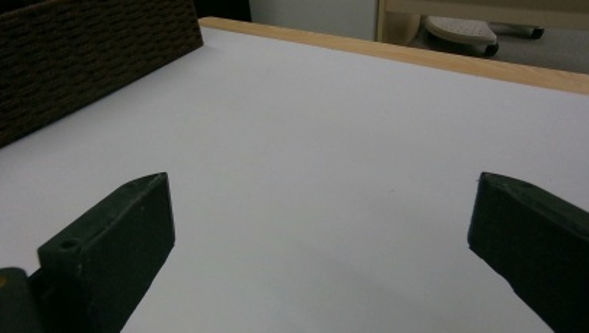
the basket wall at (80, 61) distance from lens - 39 cm
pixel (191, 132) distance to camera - 35 cm
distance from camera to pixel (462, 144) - 29 cm
